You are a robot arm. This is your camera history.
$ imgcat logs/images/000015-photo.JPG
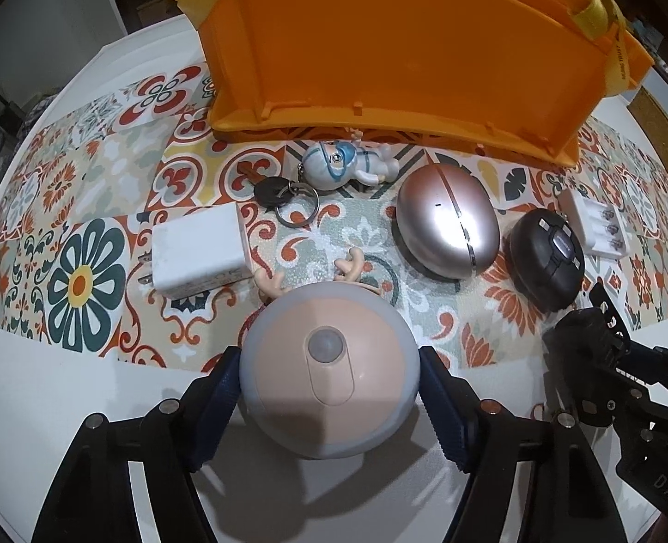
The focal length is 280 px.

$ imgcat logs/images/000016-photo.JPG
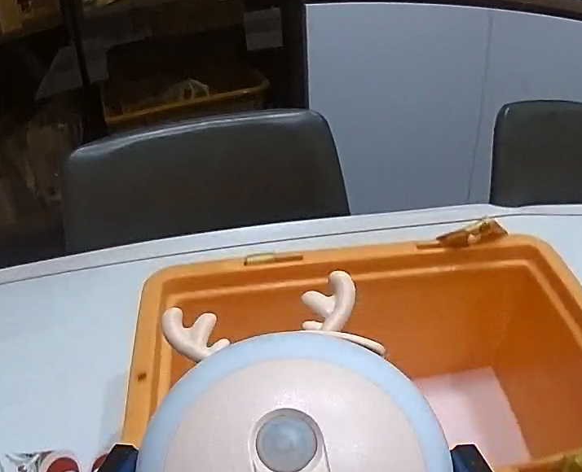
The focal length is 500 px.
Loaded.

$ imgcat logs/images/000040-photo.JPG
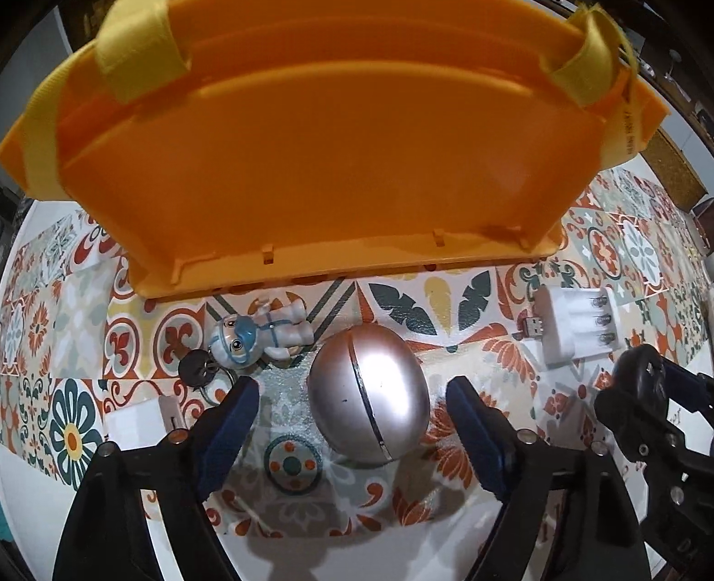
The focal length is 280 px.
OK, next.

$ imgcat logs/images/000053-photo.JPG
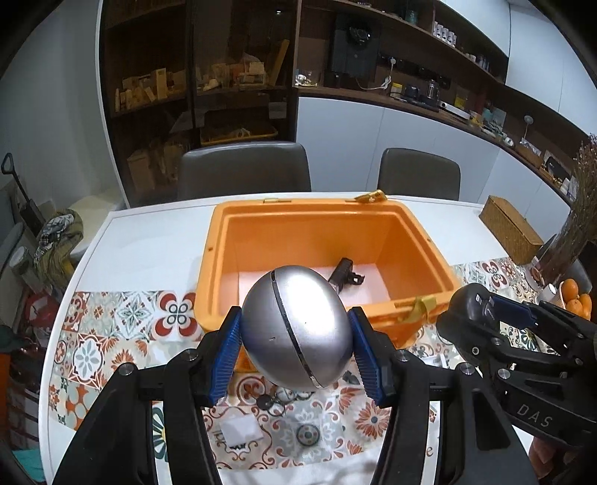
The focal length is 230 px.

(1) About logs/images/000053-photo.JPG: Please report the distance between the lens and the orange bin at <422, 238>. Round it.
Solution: Roughly 0.29m.
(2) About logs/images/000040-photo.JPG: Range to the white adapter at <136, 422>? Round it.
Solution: Roughly 0.10m.
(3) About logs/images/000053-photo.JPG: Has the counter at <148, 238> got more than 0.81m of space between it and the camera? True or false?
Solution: False.
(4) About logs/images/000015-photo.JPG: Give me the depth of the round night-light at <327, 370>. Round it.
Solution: Roughly 0.09m.
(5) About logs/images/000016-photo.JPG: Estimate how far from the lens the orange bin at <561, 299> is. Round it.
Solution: Roughly 0.31m.
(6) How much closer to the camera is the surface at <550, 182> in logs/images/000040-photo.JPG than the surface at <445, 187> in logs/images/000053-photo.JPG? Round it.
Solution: 0.57m.
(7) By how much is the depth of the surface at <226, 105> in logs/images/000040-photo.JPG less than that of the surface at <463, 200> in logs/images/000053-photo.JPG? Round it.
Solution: 1.27m.
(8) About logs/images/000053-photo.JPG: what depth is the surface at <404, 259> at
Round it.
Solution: Roughly 0.33m.
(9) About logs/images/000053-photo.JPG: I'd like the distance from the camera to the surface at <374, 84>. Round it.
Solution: Roughly 1.05m.
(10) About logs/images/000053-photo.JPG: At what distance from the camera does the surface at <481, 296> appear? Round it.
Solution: Roughly 0.12m.
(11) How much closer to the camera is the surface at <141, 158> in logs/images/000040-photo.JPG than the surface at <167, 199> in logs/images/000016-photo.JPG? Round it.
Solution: 0.58m.
